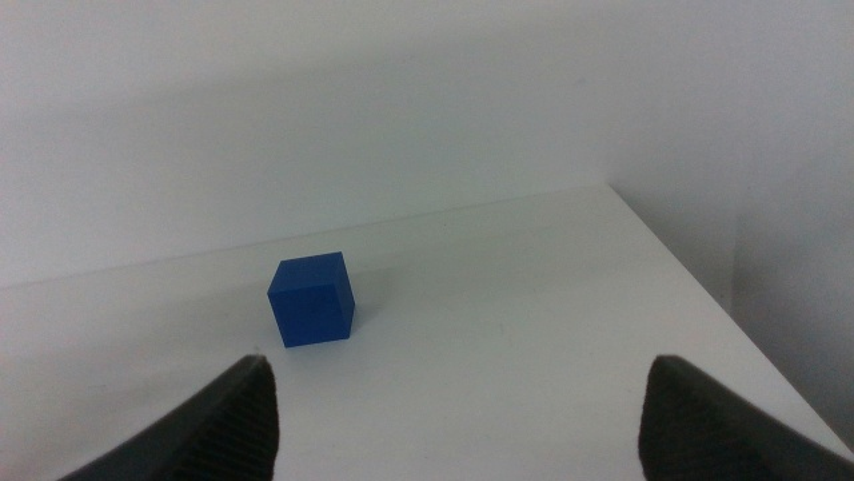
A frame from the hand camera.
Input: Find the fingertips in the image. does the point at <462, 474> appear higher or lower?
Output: lower
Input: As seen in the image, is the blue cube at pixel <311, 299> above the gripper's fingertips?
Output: yes
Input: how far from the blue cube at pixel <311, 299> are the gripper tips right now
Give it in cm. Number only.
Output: 34.1
